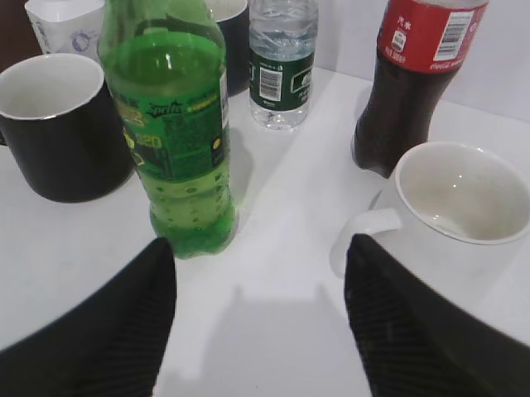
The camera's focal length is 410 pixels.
[request] How far left or right of the fingertips is the cup @ (61, 127) in inches? Return JSON. Count left as positive.
[reply] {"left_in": 5.2}
[request] Hey, is the white mug @ (450, 215) within 5 in of your fingertips right now? Return JSON.
[reply] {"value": false}
[request] What is the remaining forward travel for the fingers to reach the cup @ (61, 127) in inches? Return JSON.
[reply] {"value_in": 6.6}
